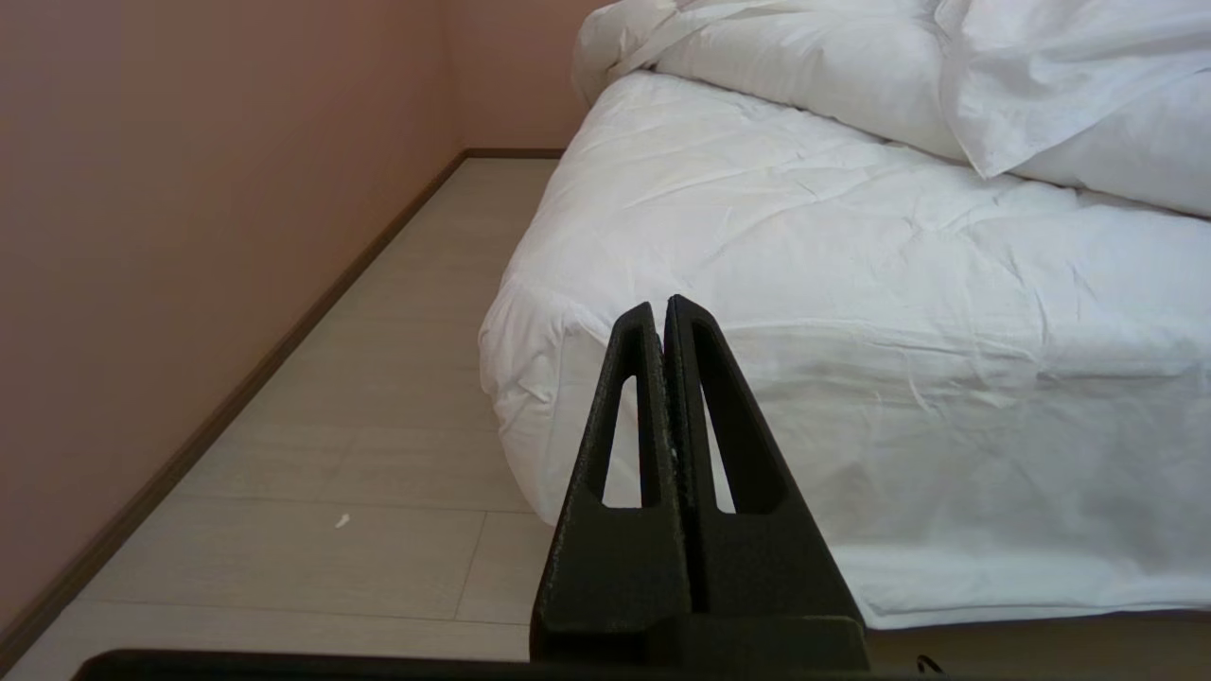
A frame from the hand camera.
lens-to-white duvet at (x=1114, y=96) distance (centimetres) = 54
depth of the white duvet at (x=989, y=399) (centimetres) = 45
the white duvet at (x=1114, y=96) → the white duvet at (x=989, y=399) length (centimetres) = 33
